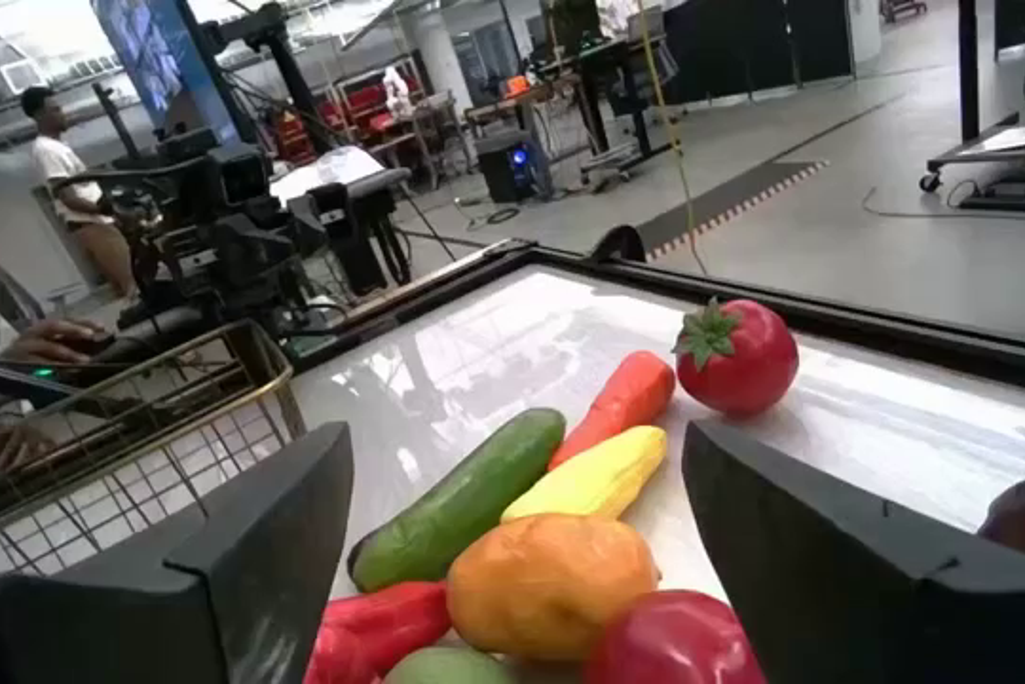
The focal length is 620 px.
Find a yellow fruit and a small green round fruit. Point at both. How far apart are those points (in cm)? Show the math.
Yellow fruit: pixel (553, 572), depth ≈ 25.2 cm
Small green round fruit: pixel (456, 658), depth ≈ 25.7 cm
Difference across the image ≈ 5.5 cm
Depth difference = 25.7 - 25.2 = 0.5 cm
Distance = √(difference across the image² + depth difference²) = √(5.5² + 0.5²) = 5.5 cm
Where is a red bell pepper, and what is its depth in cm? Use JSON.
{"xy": [397, 618], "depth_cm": 30.1}
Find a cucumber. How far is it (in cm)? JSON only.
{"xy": [409, 550], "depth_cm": 33.7}
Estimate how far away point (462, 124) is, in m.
4.949
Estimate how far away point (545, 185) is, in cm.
447.4
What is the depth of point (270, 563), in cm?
7.2
